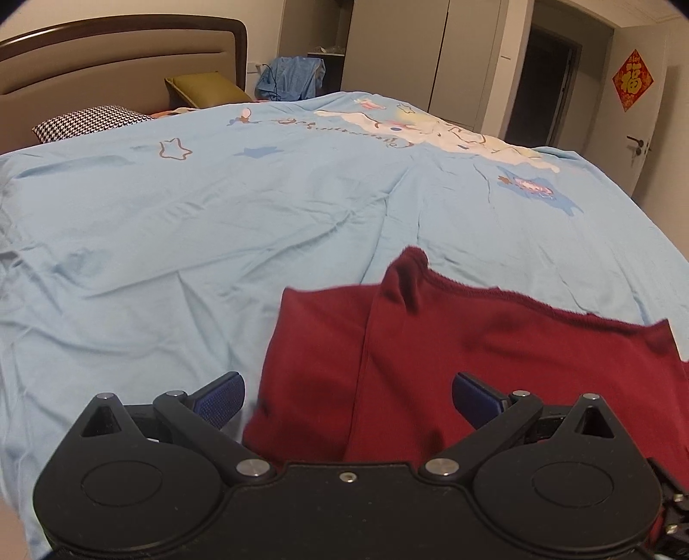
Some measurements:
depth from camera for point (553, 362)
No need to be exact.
23 cm, roughly.
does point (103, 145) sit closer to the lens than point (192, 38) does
yes
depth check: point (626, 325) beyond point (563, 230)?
no
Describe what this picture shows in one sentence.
A black two-fingered gripper is in front of a dark red piece of fabric lying on a bed with a light blue cartoon-print cover, with a headboard, pillows, wardrobe and doorway in the background.
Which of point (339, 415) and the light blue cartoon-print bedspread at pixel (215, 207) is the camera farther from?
the light blue cartoon-print bedspread at pixel (215, 207)
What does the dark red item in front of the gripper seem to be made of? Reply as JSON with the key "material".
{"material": "fabric"}
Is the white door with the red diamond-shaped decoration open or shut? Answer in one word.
Open
